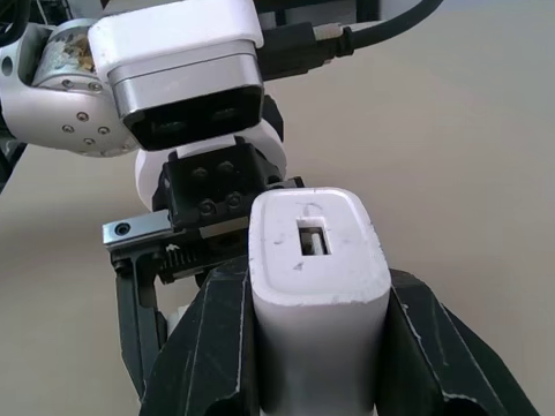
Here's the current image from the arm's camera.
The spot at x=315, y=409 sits 7.9 cm from the camera.
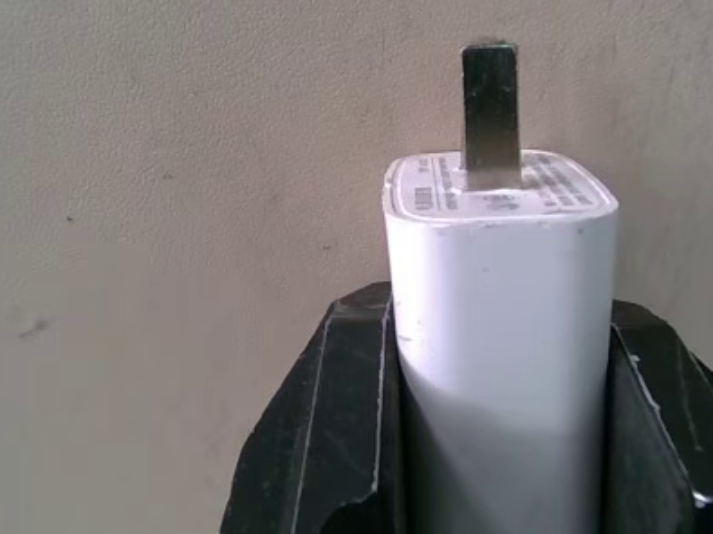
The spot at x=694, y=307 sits 11.0 cm from the camera.
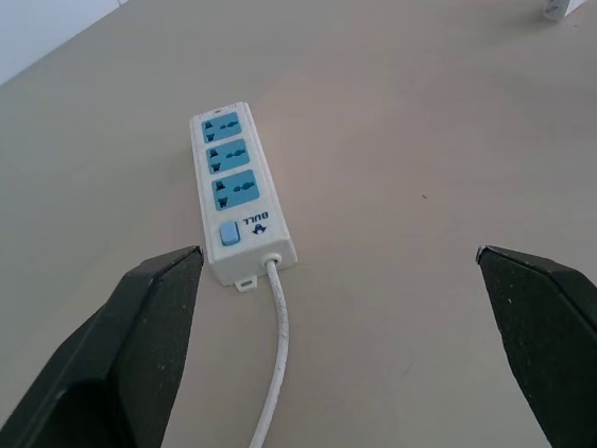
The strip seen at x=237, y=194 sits 27.9 cm from the camera.
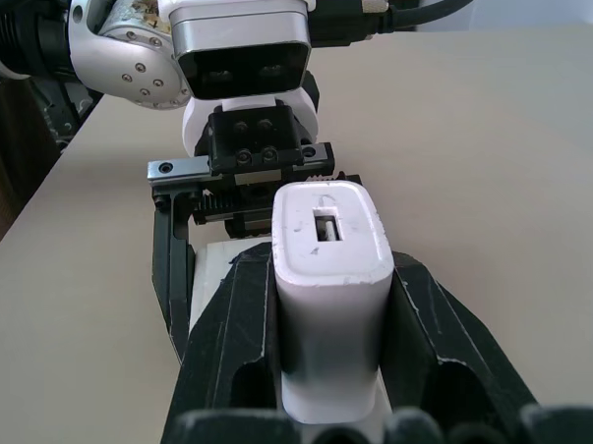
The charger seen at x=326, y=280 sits 6.9 cm from the camera.
